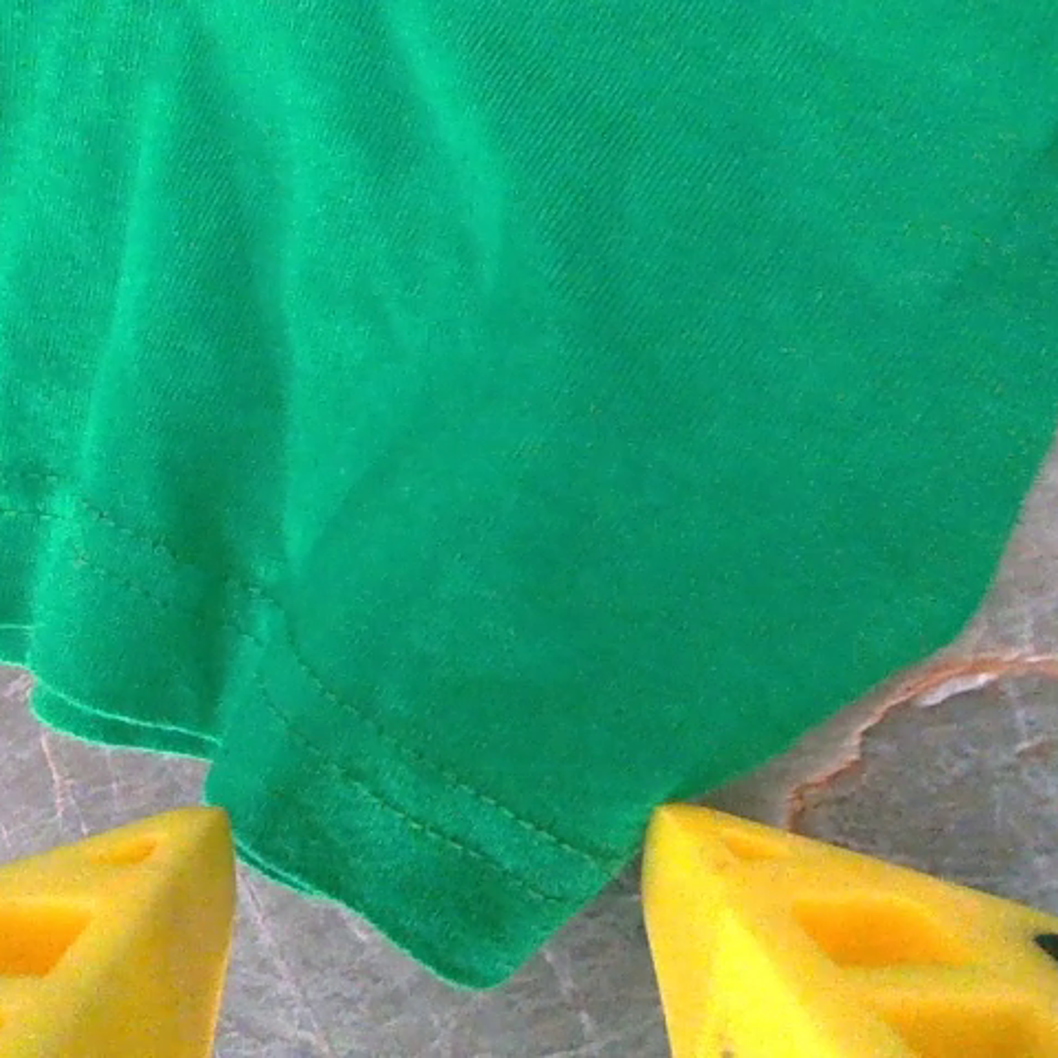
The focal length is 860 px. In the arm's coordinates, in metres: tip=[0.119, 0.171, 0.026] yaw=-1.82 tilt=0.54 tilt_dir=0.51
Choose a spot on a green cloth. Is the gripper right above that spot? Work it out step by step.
Green cloth: at (448, 417)
Spot straight below the gripper: (461, 820)
Offset right in the image ≈ -0.005 m
Offset up in the image ≈ 0.046 m
Image right, in the arm's axes = (cos(yaw), sin(yaw)) = (cos(-1.82), sin(-1.82)) = (-0.247, -0.969)
Image up, in the arm's axes = (-sin(yaw), cos(yaw)) = (0.969, -0.247)
Move = offset right × image right + offset up × image up = -0.005 × (-0.247, -0.969) + 0.046 × (0.969, -0.247) = (0.046, -0.007) m
New position = tip + move = (0.119, 0.171) + (0.046, -0.007) = (0.165, 0.164) m
Length of the move = √(0.046² + (-0.007)²) = 0.047 m
Lined up (within 0.02 m)? 0.047 ≥ 0.02, so no
